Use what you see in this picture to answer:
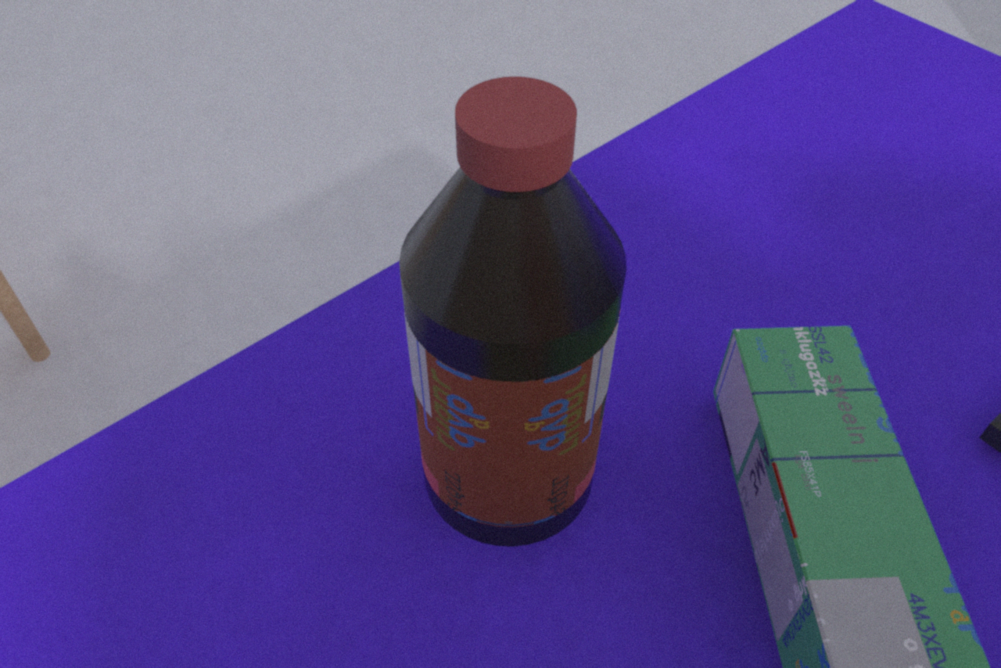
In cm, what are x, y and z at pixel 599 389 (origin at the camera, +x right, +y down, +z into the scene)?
(3.1, 1.7, 26.7)

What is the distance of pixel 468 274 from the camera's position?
225 millimetres

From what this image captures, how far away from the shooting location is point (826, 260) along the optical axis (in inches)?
16.23

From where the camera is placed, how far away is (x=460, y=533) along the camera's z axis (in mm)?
318

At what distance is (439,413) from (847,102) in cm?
35.5

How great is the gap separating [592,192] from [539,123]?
0.241 meters

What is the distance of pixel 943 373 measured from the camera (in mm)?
367

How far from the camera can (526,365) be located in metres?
0.235

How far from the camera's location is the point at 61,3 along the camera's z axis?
196.8cm

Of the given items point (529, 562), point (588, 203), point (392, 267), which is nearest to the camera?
point (588, 203)

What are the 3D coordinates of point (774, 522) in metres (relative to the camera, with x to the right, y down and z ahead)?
(0.091, 0.062, 0.287)

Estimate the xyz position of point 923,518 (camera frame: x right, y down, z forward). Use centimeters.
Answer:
(13.4, 5.8, 27.4)

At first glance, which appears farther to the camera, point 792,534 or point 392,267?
point 392,267

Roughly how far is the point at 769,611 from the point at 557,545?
76mm

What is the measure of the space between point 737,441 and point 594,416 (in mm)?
78

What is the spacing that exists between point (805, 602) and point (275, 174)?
1449 mm

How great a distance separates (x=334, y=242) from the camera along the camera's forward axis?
4.768 feet

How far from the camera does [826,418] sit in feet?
0.982

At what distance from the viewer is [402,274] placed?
243mm

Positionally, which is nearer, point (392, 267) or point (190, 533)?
point (190, 533)

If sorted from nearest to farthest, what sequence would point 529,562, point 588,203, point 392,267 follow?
point 588,203 → point 529,562 → point 392,267

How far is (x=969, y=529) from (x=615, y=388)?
0.141 metres

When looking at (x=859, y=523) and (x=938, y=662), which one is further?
(x=859, y=523)
